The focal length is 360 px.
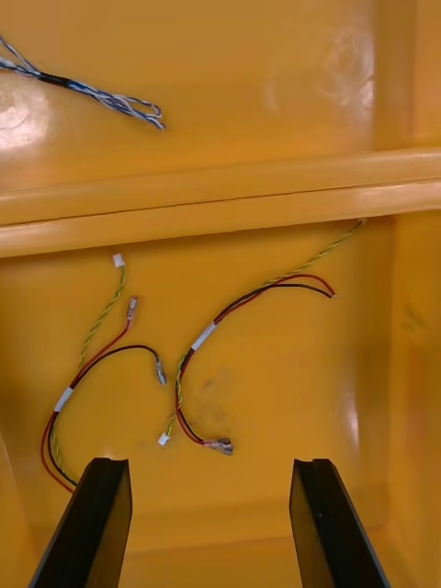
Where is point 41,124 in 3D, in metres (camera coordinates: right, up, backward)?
(-0.104, 0.103, -0.218)

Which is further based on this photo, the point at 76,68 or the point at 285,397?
the point at 285,397

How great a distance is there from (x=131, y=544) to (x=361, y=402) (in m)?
0.224

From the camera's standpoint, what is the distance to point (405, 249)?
240 mm

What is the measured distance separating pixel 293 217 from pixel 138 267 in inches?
4.46

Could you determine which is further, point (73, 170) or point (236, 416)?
point (236, 416)

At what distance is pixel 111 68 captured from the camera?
211 mm

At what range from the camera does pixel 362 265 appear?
9.82 inches

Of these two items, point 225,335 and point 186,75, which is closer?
point 186,75

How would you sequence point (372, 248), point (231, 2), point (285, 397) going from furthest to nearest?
point (285, 397)
point (372, 248)
point (231, 2)

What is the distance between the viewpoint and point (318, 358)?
0.266 metres

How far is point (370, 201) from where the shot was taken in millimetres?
175

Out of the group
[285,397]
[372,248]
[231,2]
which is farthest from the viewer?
[285,397]

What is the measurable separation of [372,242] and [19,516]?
34.2 cm

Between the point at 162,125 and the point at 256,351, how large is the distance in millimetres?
162

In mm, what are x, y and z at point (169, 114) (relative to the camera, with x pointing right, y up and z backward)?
(-26, 109, -219)

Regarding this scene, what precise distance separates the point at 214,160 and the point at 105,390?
17.8 centimetres

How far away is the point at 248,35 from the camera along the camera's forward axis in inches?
8.27

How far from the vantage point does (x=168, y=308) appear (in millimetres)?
251

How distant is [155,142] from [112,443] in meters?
0.218

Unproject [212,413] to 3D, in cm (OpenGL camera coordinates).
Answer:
(0.0, -9.1, -27.3)

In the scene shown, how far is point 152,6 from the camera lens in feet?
0.670

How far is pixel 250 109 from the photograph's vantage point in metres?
0.220
